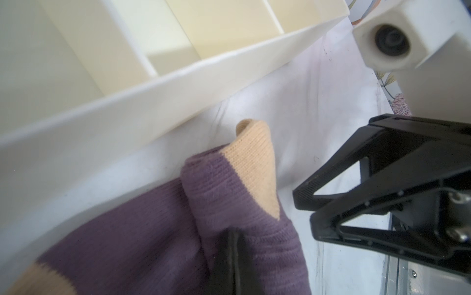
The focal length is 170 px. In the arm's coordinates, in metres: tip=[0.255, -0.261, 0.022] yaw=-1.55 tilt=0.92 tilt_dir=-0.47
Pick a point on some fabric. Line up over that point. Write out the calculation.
Fabric: pixel (146, 248)
Spot straight below the gripper: (216, 234)
Offset right in the picture ≈ -0.042 m
Offset up in the picture ≈ -0.002 m
Picture right, in the arm's axes = (cos(yaw), sin(yaw)) = (cos(-1.55), sin(-1.55)) = (0.021, -1.000)
Picture up, in the arm's axes = (-sin(yaw), cos(yaw)) = (1.000, 0.021)
Move = offset right × picture right + offset up × picture up = -0.042 × (0.021, -1.000) + (-0.002) × (1.000, 0.021) = (-0.003, 0.042) m
New position = tip + move = (0.255, -0.261) + (-0.003, 0.042) = (0.252, -0.219) m
Length of the move = √((-0.003)² + 0.042²) = 0.042 m
Lined up before the move (within 0.02 m)? 0.042 ≥ 0.02, so no
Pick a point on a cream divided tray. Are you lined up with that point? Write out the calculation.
Cream divided tray: pixel (74, 66)
Spot straight below the gripper: (216, 234)
Offset right in the picture ≈ -0.088 m
Offset up in the picture ≈ 0.082 m
Picture right, in the arm's axes = (cos(yaw), sin(yaw)) = (cos(-1.55), sin(-1.55)) = (0.021, -1.000)
Picture up, in the arm's axes = (-sin(yaw), cos(yaw)) = (1.000, 0.021)
Move = offset right × picture right + offset up × picture up = -0.088 × (0.021, -1.000) + 0.082 × (1.000, 0.021) = (0.080, 0.090) m
New position = tip + move = (0.255, -0.261) + (0.080, 0.090) = (0.335, -0.171) m
Length of the move = √(0.080² + 0.090²) = 0.120 m
Lined up (within 0.02 m)? 0.120 ≥ 0.02, so no
